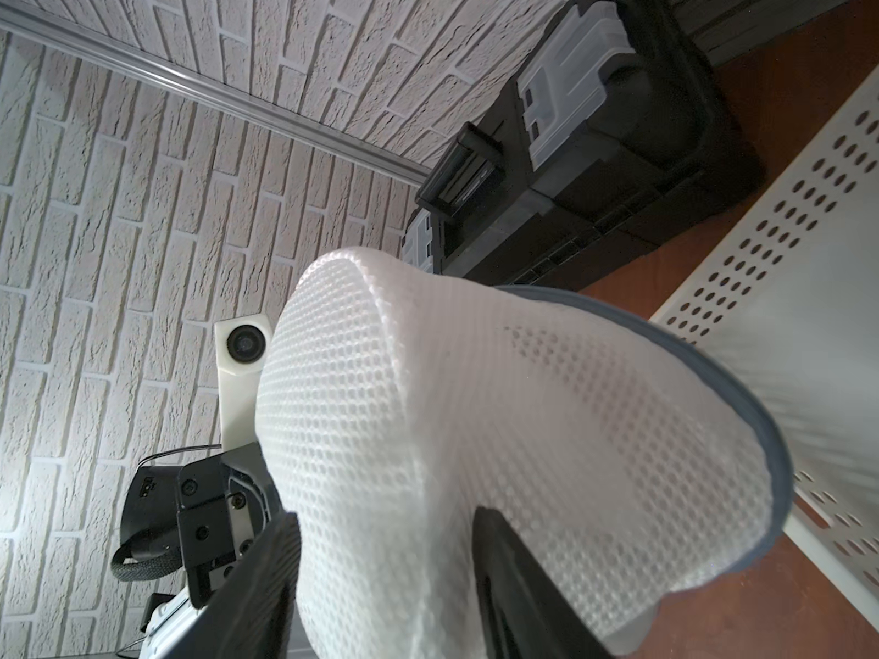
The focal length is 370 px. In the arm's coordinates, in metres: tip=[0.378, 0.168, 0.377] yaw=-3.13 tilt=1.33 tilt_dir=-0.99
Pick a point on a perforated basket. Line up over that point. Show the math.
Perforated basket: pixel (807, 303)
Where the gripper would land: (389, 534)
Error right in the image ≈ 0.007 m
Error up in the image ≈ 0.156 m
Image right, in the arm's axes = (cos(yaw), sin(yaw)) = (cos(-3.13), sin(-3.13)) = (-1.000, -0.012)
Image up, in the arm's axes = (-sin(yaw), cos(yaw)) = (0.012, -1.000)
Move = error right × image right + error up × image up = 0.007 × (-1.000, -0.012) + 0.156 × (0.012, -1.000) = (-0.005, -0.156) m
New position = tip + move = (0.378, 0.168) + (-0.005, -0.156) = (0.373, 0.012) m
Length of the move = √((-0.005)² + (-0.156)²) = 0.156 m
Lined up before moving (within 0.02 m)? 0.156 ≥ 0.02, so no
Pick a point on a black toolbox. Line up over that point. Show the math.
Black toolbox: pixel (656, 163)
Where the gripper would land: (389, 534)
Error right in the image ≈ -0.003 m
Error up in the image ≈ 0.260 m
Image right, in the arm's axes = (cos(yaw), sin(yaw)) = (cos(-3.13), sin(-3.13)) = (-1.000, -0.012)
Image up, in the arm's axes = (-sin(yaw), cos(yaw)) = (0.012, -1.000)
Move = error right × image right + error up × image up = -0.003 × (-1.000, -0.012) + 0.260 × (0.012, -1.000) = (0.006, -0.260) m
New position = tip + move = (0.378, 0.168) + (0.006, -0.260) = (0.384, -0.092) m
Length of the move = √(0.006² + (-0.260)²) = 0.260 m
Lined up before moving (within 0.02 m)? 0.260 ≥ 0.02, so no
